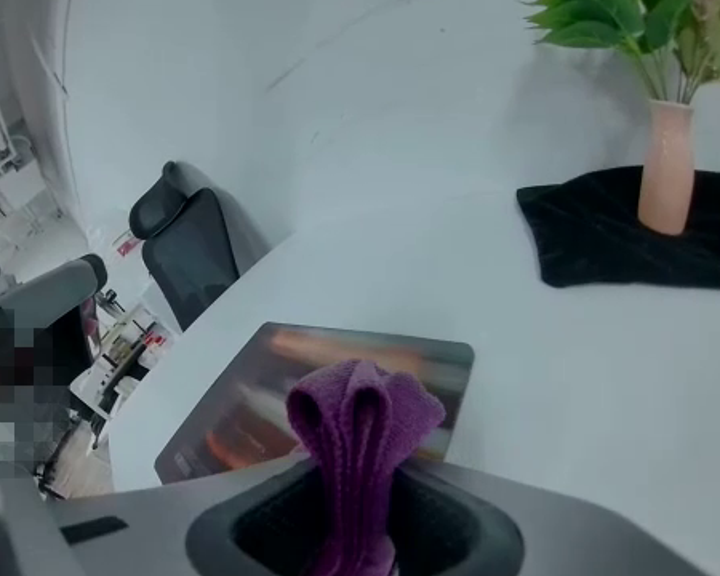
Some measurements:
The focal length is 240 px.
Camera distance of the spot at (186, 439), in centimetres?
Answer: 17.6 cm
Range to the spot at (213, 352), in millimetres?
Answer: 293 mm
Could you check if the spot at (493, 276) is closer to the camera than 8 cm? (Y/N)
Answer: N
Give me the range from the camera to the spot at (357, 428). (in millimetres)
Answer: 80 mm
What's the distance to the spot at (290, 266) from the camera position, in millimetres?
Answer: 430 mm
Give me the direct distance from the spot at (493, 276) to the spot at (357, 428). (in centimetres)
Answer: 18.3 cm
